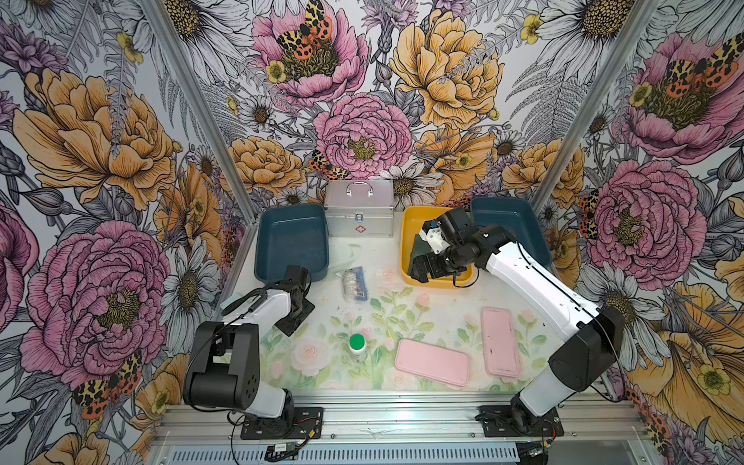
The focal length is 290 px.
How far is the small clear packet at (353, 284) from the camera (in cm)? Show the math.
Physical size ≈ 12.1 cm
Endpoints: (348, 268), (358, 301)
Apparent size = √((358 - 348)² + (301 - 268)²) = 34 px
Depth = focal length × physical size / apparent size = 290 × 12.1 / 34 = 103.2 cm
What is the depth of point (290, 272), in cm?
77.0
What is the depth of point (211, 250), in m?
0.986
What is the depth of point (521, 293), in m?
0.527
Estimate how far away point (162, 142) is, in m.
0.762
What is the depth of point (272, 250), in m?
1.136
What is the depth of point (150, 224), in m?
0.722
